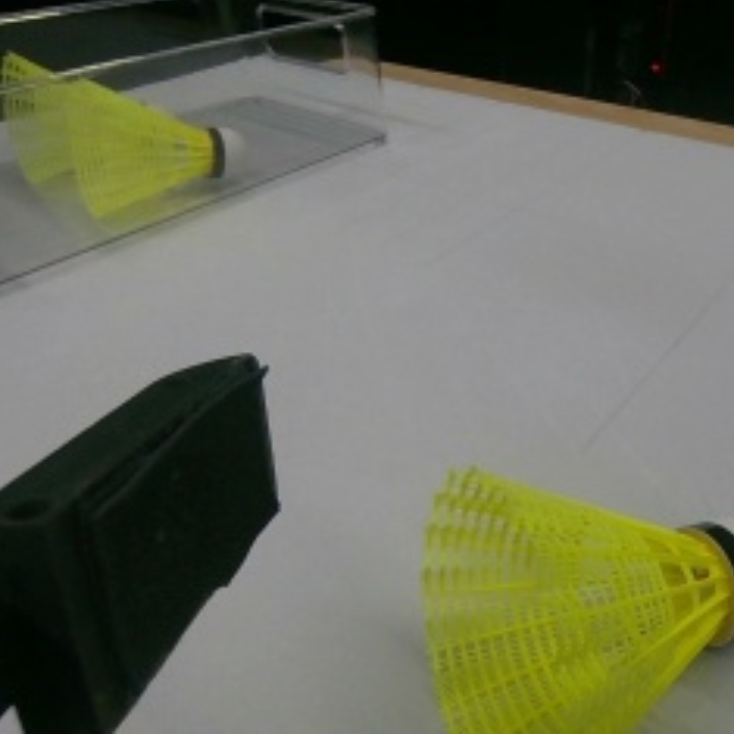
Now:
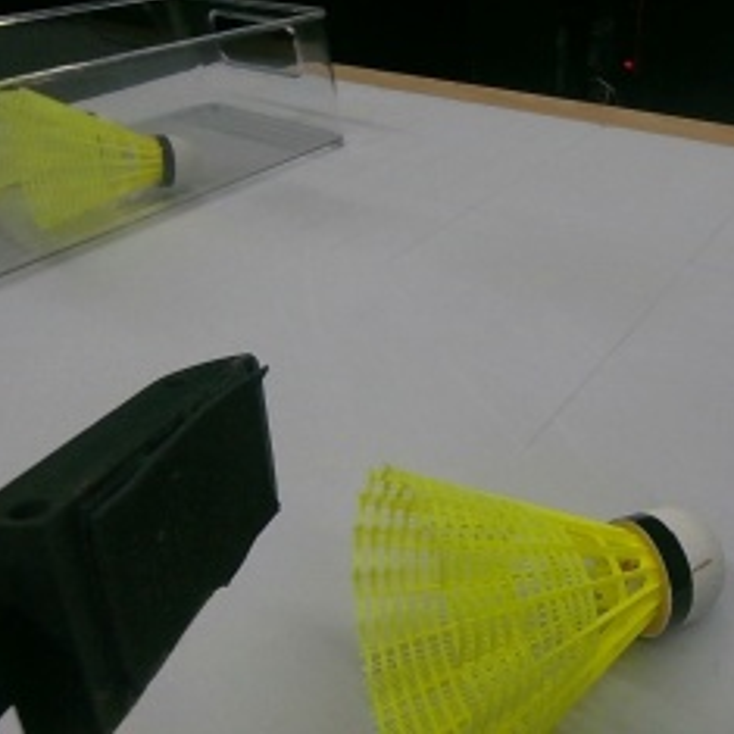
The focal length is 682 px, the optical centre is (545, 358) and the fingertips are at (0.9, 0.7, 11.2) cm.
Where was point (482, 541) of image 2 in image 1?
[556, 545]
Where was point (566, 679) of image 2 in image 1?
[637, 685]
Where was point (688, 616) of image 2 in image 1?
out of view
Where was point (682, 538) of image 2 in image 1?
out of view
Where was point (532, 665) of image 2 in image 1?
[601, 669]
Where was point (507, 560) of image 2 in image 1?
[581, 564]
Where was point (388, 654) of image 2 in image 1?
[456, 652]
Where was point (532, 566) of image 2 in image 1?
[606, 572]
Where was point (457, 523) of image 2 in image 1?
[531, 525]
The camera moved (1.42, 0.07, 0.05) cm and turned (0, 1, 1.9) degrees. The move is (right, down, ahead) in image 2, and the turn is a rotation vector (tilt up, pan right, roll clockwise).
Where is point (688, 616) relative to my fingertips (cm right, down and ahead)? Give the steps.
Same point in image 1: out of view, so can't triangulate
Depth ≈ 15.2 cm
Right of the camera = (x − centre x) × depth ÷ focal length = (688 − 545) × 15.2 ÷ 682 = 3.2 cm
Down from the camera = (y − centre y) × depth ÷ focal length = (616 − 358) × 15.2 ÷ 682 = 5.8 cm
Offset = (right, down, depth) − fingertips = (3.2, 5.8, 15.2) − (0.9, 0.7, 11.2) = (2.3, 5.1, 4.0) cm
Between the fingers? no
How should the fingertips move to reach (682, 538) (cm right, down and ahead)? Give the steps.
Same point in image 1: out of view, so can't triangulate
Depth ≈ 15.1 cm
Right of the camera = (x − centre x) × depth ÷ focal length = (682 − 545) × 15.1 ÷ 682 = 3.0 cm
Down from the camera = (y − centre y) × depth ÷ focal length = (538 − 358) × 15.1 ÷ 682 = 4.0 cm
Offset = (right, down, depth) − fingertips = (3.0, 4.0, 15.1) − (0.9, 0.7, 11.2) = (2.1, 3.3, 3.9) cm
Between the fingers? no
